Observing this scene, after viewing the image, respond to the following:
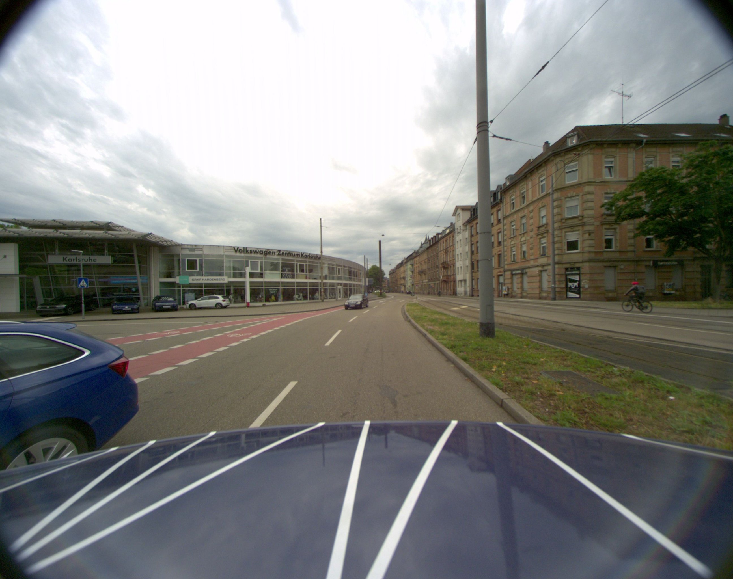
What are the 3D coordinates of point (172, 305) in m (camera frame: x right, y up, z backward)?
(-18.67, -1.26, -24.66)

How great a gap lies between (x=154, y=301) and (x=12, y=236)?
1213cm

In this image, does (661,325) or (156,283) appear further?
(156,283)

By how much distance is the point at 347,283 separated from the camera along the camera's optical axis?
49749 millimetres

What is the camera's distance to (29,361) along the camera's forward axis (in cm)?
200

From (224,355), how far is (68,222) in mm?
38277

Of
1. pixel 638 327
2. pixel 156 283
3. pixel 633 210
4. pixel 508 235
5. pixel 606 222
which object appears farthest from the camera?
pixel 508 235

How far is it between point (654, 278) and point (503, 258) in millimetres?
15071

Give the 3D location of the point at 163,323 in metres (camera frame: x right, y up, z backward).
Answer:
(-13.24, -2.02, -16.67)

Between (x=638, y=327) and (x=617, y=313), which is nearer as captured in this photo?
(x=638, y=327)

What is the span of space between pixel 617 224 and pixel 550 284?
309 inches

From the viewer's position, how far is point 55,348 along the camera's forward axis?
2198mm

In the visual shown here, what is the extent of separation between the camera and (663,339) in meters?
7.93

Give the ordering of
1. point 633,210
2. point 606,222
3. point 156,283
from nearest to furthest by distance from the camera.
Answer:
1. point 633,210
2. point 606,222
3. point 156,283

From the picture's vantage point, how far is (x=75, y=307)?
73.9 ft

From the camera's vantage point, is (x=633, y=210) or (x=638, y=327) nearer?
(x=638, y=327)

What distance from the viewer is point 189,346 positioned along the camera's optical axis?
899 centimetres

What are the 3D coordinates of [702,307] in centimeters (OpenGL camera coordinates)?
(2182, -98, -1678)

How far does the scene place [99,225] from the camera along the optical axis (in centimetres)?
3066

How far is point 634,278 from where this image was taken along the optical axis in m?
25.0

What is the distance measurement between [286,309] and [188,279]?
12.4m

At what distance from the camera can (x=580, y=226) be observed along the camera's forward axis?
25363mm

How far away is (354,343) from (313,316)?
1137 cm
